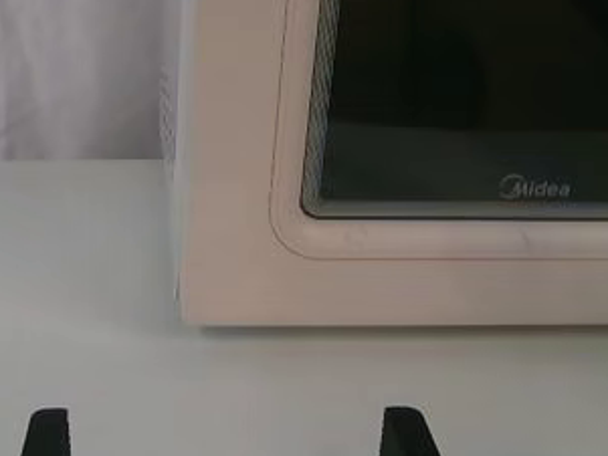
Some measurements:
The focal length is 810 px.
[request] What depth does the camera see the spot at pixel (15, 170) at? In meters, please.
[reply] 0.584
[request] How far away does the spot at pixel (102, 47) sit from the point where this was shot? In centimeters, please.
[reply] 64.2
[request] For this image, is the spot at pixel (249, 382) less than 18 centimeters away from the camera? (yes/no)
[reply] No
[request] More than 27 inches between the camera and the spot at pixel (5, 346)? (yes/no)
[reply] No
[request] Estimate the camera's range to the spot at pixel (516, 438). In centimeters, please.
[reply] 36.6
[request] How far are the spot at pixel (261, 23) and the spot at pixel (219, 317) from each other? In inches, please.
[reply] 5.7
